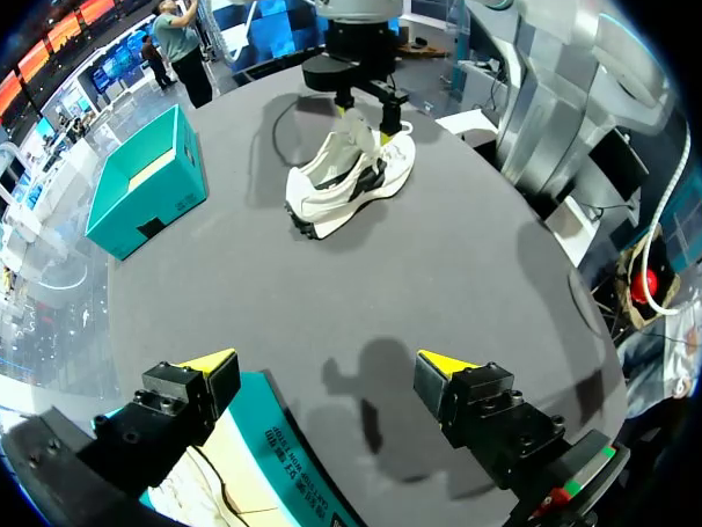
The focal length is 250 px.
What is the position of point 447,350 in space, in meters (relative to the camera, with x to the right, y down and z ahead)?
(0.145, 0.128, 0.328)

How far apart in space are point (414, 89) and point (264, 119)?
7.429 feet

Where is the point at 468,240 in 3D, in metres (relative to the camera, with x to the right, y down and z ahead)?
(0.210, -0.041, 0.401)

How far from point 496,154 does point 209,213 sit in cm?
99.2

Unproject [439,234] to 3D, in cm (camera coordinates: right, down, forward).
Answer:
(15.5, -5.1, 40.8)

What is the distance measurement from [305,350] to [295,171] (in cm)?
26.0

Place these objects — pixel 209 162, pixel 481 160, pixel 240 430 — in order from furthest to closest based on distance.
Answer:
pixel 209 162
pixel 481 160
pixel 240 430

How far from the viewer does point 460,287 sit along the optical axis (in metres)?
0.366

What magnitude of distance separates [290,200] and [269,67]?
11.527ft

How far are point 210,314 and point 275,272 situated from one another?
0.139 m

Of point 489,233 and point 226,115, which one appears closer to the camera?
point 489,233

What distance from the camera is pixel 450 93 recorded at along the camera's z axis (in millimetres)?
2063

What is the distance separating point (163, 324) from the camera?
35.6 cm

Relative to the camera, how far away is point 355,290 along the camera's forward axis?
0.375 metres

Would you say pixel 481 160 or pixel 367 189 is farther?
pixel 481 160

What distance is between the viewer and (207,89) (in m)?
1.439

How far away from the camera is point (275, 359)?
13.11 inches

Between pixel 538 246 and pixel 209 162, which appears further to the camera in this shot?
pixel 209 162

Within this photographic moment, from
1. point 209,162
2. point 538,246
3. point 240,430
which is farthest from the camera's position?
point 209,162

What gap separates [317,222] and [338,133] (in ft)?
0.509

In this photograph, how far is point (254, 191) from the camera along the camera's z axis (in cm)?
47.1

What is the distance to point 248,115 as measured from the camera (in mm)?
621

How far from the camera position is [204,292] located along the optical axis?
1.254ft
